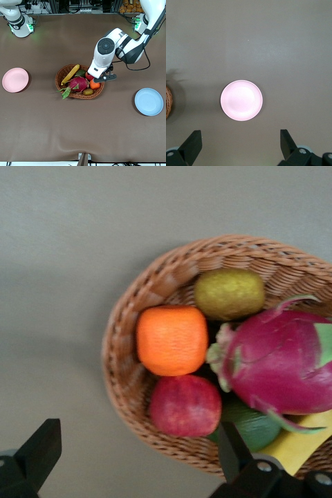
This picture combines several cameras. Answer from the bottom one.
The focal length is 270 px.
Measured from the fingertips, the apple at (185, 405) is 9.5 centimetres away.
